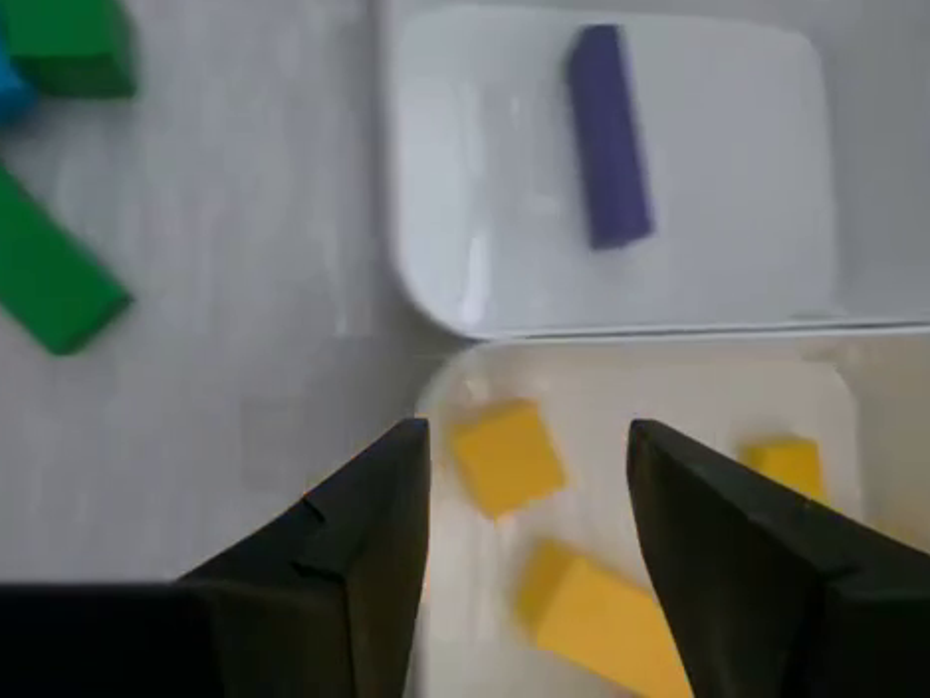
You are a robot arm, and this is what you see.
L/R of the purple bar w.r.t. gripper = right
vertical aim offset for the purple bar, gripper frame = up: 0.042m
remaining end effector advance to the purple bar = 0.149m
